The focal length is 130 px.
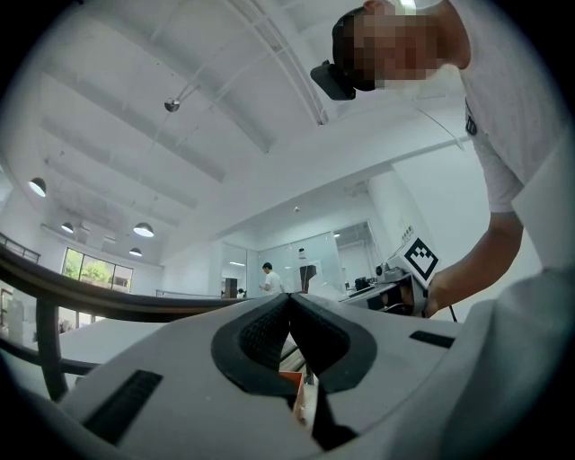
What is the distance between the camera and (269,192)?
2425mm

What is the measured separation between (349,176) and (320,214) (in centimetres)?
251.6

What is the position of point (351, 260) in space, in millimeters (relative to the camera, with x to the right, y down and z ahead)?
(2561, 1251, 5106)

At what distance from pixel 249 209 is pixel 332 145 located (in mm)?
1930

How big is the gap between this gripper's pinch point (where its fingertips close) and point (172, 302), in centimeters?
50.5

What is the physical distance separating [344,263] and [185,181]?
634.1 centimetres

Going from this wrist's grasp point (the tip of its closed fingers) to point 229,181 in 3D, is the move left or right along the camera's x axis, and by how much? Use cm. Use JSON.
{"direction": "left", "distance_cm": 160.5}

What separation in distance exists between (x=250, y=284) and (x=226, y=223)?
98.20 inches

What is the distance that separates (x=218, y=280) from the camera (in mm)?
3269

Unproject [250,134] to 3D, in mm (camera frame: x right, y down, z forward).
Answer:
(-801, -2031, 2475)

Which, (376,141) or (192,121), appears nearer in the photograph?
(376,141)

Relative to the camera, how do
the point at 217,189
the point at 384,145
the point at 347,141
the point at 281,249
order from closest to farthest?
the point at 384,145, the point at 347,141, the point at 217,189, the point at 281,249

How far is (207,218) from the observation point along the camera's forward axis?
3452 mm

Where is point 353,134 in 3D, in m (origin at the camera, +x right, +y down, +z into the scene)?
(1.114, -1.634, 1.902)

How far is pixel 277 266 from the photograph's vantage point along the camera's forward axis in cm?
448.1

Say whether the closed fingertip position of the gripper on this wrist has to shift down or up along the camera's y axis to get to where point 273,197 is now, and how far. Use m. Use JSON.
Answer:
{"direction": "up", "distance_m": 0.631}

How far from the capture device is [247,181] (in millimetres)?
2953

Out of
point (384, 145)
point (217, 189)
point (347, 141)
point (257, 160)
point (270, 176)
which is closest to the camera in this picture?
point (384, 145)

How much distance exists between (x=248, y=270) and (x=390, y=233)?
433.2 cm

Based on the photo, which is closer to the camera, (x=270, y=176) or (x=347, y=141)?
(x=347, y=141)

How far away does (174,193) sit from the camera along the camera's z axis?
11.890ft

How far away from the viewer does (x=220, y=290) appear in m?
3.22

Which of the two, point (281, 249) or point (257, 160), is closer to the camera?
point (257, 160)

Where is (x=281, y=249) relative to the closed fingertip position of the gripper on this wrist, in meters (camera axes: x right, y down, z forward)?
(-0.227, 0.607, 4.479)

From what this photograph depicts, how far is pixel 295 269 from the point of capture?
414.9 centimetres

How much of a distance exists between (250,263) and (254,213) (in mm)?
2716

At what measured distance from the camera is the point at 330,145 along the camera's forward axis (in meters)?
2.07
